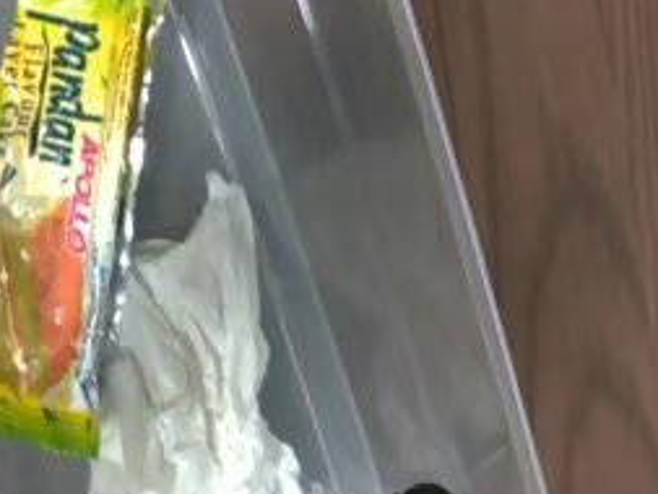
Operator: From where this photo was taken, how far away is the point at (x=521, y=292)?
Robot: 357 mm
Operator: How far would I have to move to get from the point at (x=448, y=315) to the point at (x=615, y=178) in a straight line?
Robot: 102 mm
Operator: hey which is further back, the point at (x=615, y=178) or the point at (x=339, y=245)
Robot: The point at (x=615, y=178)
Operator: how far between the point at (x=183, y=175) and the point at (x=339, y=245)
Robot: 66 mm
Operator: What's the z-distance of the point at (x=295, y=344) from the camera?
Robot: 300 mm
Operator: How far is the point at (x=521, y=292) from the point at (x=300, y=440)?
Robot: 113 mm
Operator: how far away is the point at (x=448, y=315) from the camera in this shot
Robot: 338 mm
Operator: From where this photo was taken, how far away is the point at (x=183, y=175)?
Robot: 271 mm
